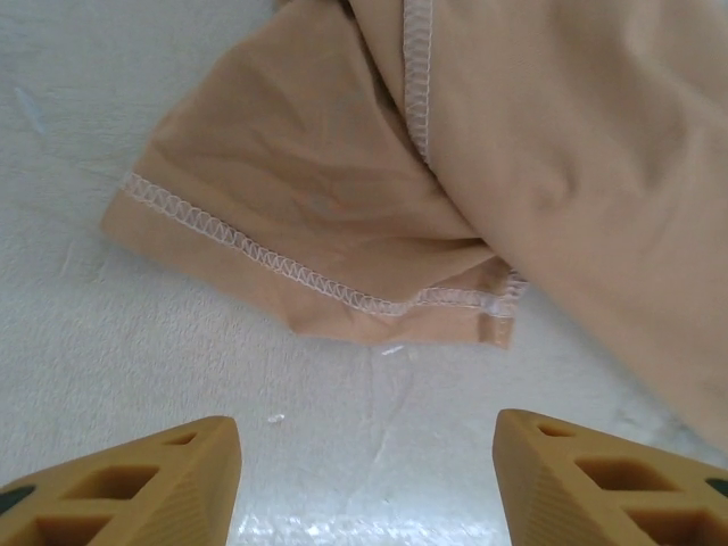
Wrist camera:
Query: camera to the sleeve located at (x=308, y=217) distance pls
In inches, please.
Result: Approximately 5.2in.
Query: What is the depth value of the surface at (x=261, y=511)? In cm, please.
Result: Approximately 14.6cm.
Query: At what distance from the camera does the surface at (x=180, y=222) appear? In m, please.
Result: That's 0.126m.
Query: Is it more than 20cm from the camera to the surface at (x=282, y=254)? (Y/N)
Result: N
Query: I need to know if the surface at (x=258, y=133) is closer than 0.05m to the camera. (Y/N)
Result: N
